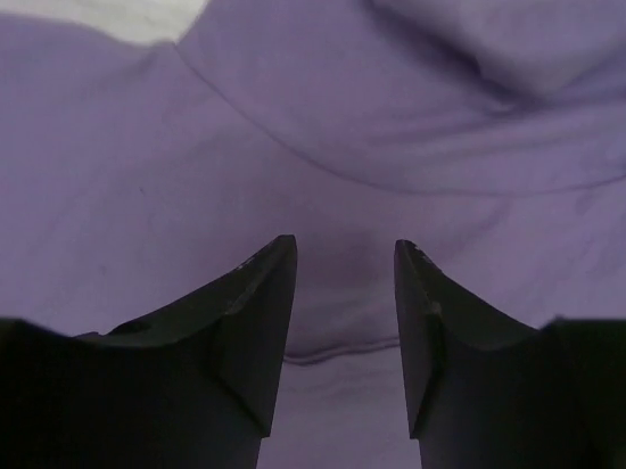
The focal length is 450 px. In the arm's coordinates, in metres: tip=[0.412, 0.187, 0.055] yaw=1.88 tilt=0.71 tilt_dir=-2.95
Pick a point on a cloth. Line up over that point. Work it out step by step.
Cloth: at (365, 92)
Going straight down, the gripper lands at: (338, 224)
Error right in the picture ≈ 0.012 m
Error up in the picture ≈ 0.054 m
Picture right, in the arm's axes = (cos(yaw), sin(yaw)) = (cos(1.88), sin(1.88)) = (-0.304, 0.953)
Picture up, in the arm's axes = (-sin(yaw), cos(yaw)) = (-0.953, -0.304)
Move = error right · picture right + error up · picture up = 0.012 · (-0.304, 0.953) + 0.054 · (-0.953, -0.304) = (-0.055, -0.005) m
Target = tip + move = (0.412, 0.187) + (-0.055, -0.005) = (0.357, 0.182) m
Distance to move = √((-0.055)² + (-0.005)²) = 0.055 m
Already lined up (within 0.02 m)? 0.055 ≥ 0.02, so no
